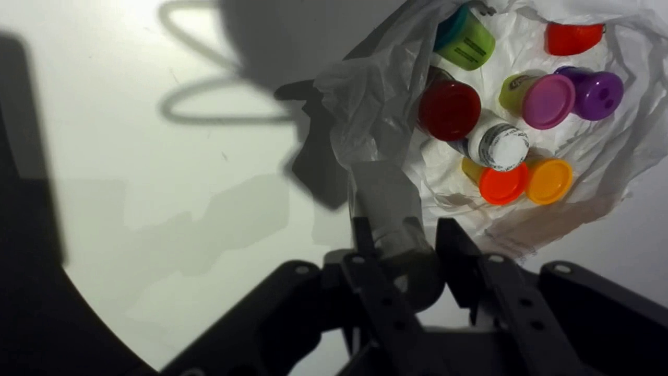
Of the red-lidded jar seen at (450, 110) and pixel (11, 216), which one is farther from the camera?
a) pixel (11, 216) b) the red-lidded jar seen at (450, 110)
a)
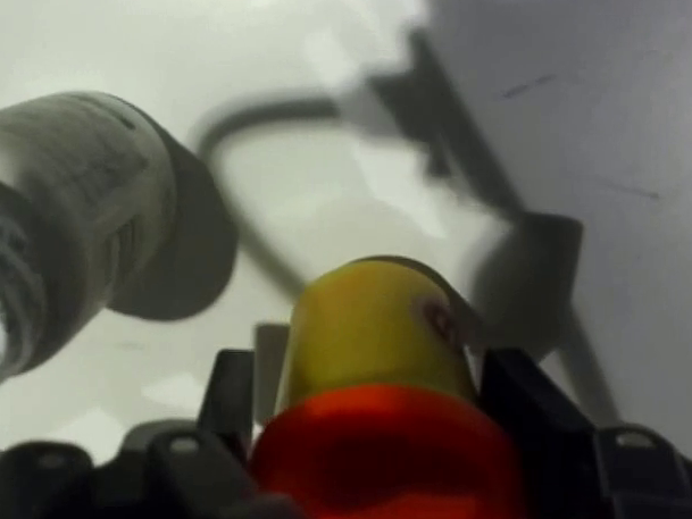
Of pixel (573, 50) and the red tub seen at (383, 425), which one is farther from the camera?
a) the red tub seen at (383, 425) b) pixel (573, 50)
b)
